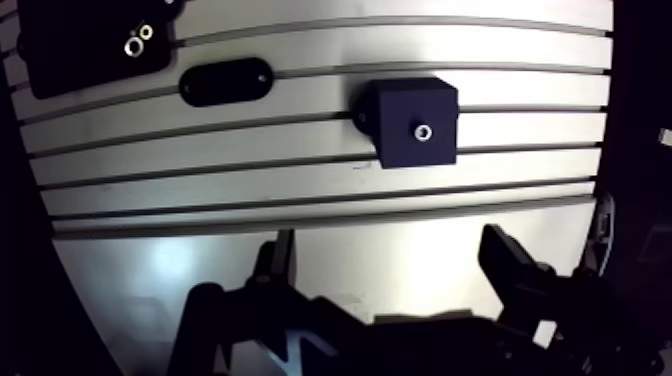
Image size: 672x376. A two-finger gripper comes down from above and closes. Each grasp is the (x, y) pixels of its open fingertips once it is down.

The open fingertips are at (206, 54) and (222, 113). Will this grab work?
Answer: Yes

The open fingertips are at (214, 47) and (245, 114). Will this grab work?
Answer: Yes

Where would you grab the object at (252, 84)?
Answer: [[221, 52], [230, 113]]

